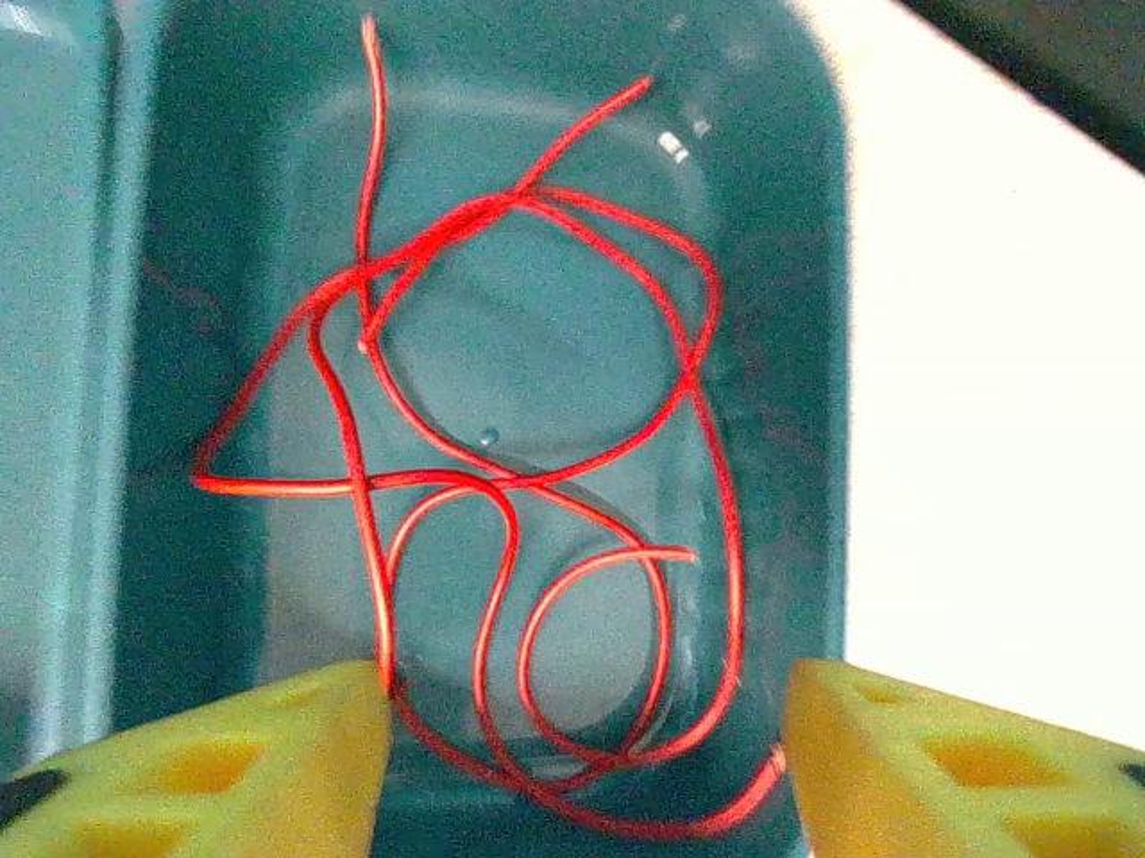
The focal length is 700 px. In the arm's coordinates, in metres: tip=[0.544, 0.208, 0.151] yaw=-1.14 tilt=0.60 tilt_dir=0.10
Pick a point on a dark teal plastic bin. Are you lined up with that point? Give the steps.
Dark teal plastic bin: at (795, 269)
Where the gripper would land if it went straight down: (496, 593)
Offset right in the image ≈ 0.074 m
Offset up in the image ≈ 0.088 m
Image right, in the arm's axes = (cos(yaw), sin(yaw)) = (cos(-1.14), sin(-1.14)) = (0.418, -0.909)
Image up, in the arm's axes = (-sin(yaw), cos(yaw)) = (0.909, 0.418)
Move = offset right · image right + offset up · image up = 0.074 · (0.418, -0.909) + 0.088 · (0.909, 0.418) = (0.111, -0.030) m
Goal = tip + move = (0.544, 0.208) + (0.111, -0.030) = (0.655, 0.178) m
Length of the move = √(0.111² + (-0.030)²) = 0.115 m
Lined up (within 0.02 m)? 0.115 ≥ 0.02, so no
